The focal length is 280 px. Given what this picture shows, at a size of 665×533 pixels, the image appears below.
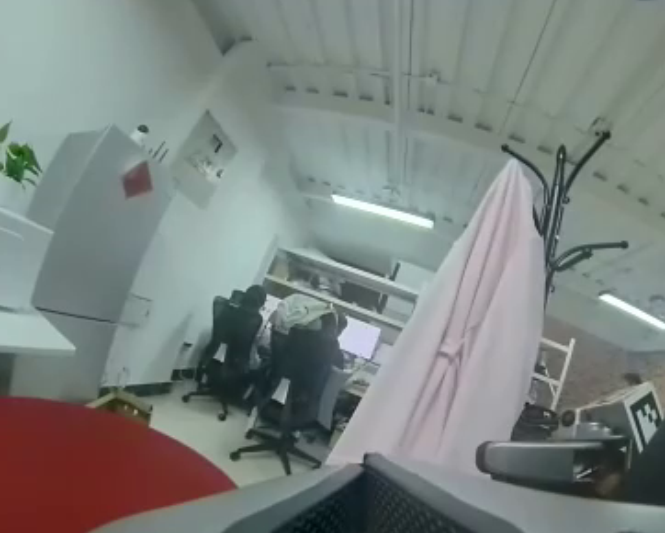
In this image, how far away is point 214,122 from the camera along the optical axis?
1876 millimetres

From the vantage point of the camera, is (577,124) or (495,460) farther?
(577,124)

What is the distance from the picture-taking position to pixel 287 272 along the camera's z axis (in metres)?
3.40

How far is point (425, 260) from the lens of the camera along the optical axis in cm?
359.2

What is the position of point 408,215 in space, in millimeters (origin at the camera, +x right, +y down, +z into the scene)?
(752, -521, 2738)

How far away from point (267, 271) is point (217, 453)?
2.16 metres

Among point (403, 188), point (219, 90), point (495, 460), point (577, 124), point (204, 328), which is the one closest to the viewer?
point (495, 460)

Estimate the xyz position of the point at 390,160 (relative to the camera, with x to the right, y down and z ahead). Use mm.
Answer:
(555, -1065, 2716)

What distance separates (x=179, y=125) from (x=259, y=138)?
2.867ft

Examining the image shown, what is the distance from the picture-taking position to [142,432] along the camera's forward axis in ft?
1.48

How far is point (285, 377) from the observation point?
5.239 ft

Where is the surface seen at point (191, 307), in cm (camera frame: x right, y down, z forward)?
(-120.9, 31.8, 225.3)

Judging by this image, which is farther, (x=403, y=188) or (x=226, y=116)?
(x=403, y=188)

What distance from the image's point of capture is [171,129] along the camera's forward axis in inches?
64.28

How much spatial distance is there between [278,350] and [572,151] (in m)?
2.49

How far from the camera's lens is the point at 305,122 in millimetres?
2658

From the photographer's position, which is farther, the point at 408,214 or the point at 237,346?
the point at 408,214

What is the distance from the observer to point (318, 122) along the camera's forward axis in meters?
2.60

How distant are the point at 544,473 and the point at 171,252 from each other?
221.6 centimetres

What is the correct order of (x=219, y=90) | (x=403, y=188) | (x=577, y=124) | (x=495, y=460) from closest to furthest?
(x=495, y=460) < (x=577, y=124) < (x=219, y=90) < (x=403, y=188)

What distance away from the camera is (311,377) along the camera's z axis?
1.59 metres

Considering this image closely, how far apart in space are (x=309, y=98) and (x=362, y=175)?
1097mm

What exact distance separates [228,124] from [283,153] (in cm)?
95.8
